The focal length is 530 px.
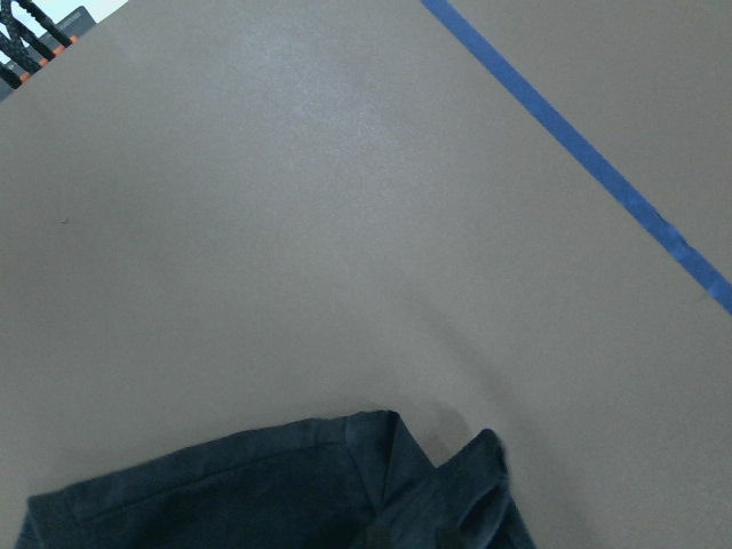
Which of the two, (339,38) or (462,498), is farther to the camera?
(339,38)

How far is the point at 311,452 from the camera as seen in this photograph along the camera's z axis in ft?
0.754

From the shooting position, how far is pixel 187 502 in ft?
0.769

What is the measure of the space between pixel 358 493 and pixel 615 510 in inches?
4.26

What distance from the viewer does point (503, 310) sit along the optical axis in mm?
240

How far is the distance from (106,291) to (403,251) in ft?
0.476

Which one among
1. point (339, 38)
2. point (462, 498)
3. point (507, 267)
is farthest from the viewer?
point (339, 38)

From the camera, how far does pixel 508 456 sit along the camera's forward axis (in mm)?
229

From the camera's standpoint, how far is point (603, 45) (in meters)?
0.259

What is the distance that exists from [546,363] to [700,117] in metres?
0.138

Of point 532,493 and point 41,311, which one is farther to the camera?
point 41,311

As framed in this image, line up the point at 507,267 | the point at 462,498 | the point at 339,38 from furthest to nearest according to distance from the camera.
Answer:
the point at 339,38 > the point at 507,267 > the point at 462,498

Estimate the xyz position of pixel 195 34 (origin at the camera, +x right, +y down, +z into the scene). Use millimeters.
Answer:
(-91, -126, 279)

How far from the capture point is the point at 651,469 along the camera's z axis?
22.3 centimetres

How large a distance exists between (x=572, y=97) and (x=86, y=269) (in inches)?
9.91

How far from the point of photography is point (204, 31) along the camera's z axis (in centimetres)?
27.9

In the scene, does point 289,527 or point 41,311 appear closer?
point 289,527

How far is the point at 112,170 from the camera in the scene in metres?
0.269

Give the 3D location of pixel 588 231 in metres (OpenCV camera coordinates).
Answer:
(0.102, -0.019, 0.244)

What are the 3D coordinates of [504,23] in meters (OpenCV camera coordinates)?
(0.069, -0.125, 0.266)

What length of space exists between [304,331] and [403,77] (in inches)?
5.32

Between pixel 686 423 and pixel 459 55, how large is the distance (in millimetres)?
200

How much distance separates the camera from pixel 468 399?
0.235 meters
